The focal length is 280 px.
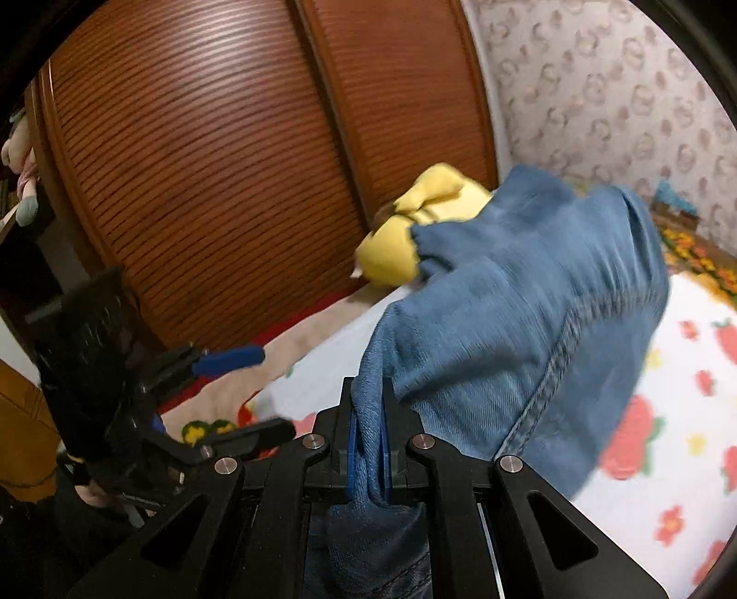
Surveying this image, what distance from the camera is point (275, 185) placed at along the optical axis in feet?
2.04

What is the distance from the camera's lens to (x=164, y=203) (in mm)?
485

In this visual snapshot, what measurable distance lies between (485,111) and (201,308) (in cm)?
124.4

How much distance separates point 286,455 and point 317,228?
73.6 cm

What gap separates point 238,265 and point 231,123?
1.155 ft

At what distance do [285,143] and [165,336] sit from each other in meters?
0.57

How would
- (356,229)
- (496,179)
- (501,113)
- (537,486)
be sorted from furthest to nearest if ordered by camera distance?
1. (501,113)
2. (496,179)
3. (356,229)
4. (537,486)

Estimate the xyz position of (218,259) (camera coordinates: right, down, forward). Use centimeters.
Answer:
(-35.6, -13.4, 61.9)

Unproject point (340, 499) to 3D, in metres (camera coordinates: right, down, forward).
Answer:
(-0.006, 0.048, 0.063)

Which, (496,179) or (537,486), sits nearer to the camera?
(537,486)

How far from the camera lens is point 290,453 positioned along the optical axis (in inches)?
2.77

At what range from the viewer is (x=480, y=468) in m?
0.07

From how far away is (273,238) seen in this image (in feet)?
2.23

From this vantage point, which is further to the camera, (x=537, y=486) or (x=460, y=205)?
(x=460, y=205)

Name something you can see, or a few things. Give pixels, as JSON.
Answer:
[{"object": "blue pants", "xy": [516, 323]}]

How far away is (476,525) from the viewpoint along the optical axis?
46 mm

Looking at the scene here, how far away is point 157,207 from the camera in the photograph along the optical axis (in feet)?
1.57

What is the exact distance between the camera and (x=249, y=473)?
64 millimetres
